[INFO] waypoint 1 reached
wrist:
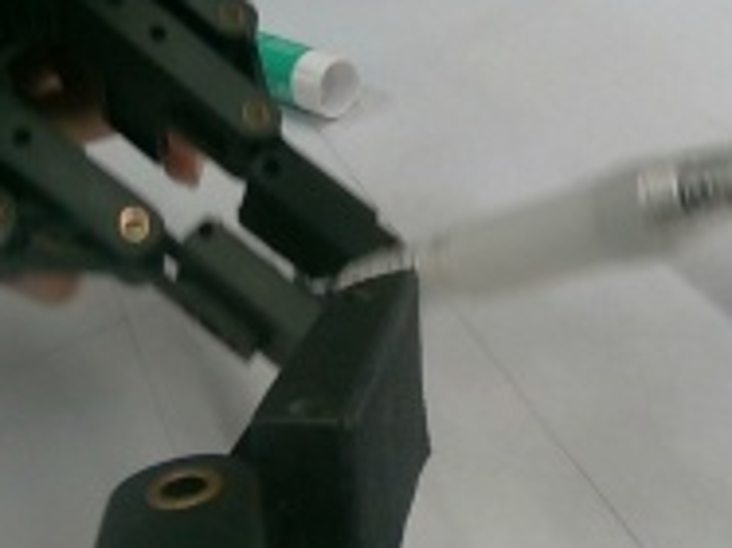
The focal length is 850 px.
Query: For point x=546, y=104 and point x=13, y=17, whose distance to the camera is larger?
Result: Point x=546, y=104.
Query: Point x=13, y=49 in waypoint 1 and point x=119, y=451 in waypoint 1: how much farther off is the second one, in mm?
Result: 83 mm.
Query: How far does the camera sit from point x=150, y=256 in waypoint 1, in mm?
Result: 158 mm.
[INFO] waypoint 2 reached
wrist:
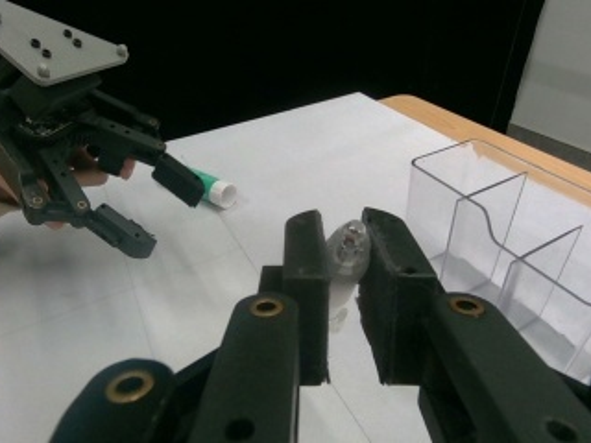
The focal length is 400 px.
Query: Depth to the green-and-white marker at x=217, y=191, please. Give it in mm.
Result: 391 mm.
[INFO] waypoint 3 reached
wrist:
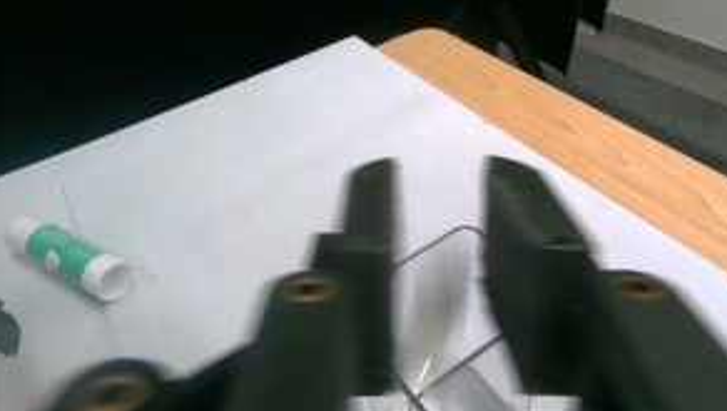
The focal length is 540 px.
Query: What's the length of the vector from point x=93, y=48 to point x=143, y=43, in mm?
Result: 77 mm.
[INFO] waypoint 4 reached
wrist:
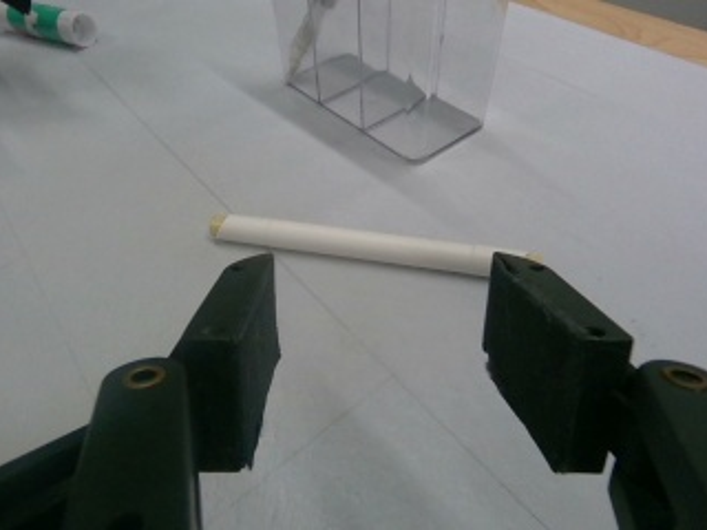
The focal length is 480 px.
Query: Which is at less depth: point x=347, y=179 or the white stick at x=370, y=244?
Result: The white stick at x=370, y=244.
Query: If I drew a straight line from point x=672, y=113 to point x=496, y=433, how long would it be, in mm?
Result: 231 mm.
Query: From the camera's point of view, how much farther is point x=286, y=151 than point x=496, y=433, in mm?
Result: 108 mm.
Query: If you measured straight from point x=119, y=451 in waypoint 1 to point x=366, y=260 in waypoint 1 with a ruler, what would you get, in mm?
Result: 131 mm.
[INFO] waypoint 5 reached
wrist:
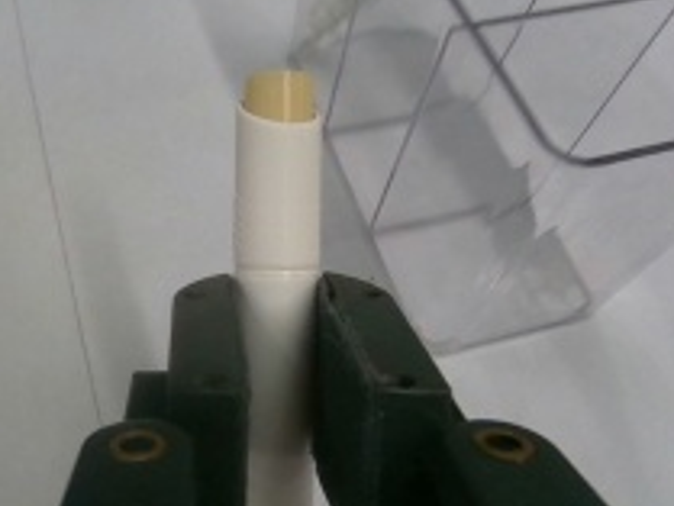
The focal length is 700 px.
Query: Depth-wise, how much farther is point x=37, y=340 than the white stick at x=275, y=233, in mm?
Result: 92 mm.
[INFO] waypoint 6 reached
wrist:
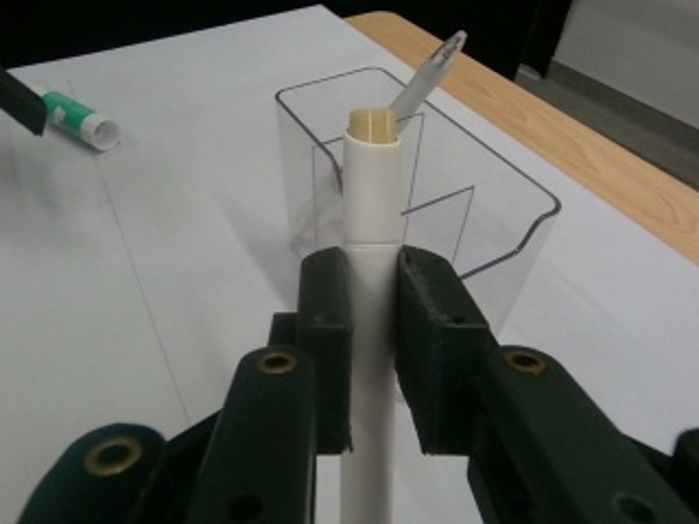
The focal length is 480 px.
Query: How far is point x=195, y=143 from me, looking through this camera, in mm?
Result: 372 mm.
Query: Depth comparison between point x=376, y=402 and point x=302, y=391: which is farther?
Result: Point x=376, y=402.
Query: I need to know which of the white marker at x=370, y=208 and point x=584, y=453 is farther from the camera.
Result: The white marker at x=370, y=208.
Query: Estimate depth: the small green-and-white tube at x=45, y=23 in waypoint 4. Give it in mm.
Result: 365 mm.
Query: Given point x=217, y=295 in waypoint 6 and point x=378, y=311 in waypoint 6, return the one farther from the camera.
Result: Point x=217, y=295 in waypoint 6.
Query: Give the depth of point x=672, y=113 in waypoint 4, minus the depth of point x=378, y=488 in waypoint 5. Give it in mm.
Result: 207 mm.
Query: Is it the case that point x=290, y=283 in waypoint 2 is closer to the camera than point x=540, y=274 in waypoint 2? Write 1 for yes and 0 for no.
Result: 1
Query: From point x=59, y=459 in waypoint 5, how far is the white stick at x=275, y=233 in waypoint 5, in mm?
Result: 114 mm.
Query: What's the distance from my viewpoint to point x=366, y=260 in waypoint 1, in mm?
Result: 164 mm.
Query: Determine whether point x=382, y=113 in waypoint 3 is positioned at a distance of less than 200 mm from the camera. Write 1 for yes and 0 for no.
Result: 0
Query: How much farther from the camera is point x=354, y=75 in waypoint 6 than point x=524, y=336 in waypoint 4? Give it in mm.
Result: 154 mm.
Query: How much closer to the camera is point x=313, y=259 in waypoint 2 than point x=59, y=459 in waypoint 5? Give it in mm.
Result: 87 mm.
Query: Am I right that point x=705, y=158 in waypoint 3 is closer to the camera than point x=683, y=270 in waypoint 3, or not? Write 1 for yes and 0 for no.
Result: 0
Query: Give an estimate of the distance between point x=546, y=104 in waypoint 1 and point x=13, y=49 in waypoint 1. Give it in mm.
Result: 216 mm.
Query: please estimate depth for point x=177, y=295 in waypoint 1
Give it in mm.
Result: 163 mm.
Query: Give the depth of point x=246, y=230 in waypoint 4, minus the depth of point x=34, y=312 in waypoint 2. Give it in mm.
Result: -88 mm.
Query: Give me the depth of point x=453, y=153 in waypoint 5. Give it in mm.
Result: 165 mm.
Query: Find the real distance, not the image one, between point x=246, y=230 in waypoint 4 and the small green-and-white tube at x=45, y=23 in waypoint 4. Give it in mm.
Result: 298 mm.
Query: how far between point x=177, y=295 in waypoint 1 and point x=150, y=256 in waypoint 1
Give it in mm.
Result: 9 mm.
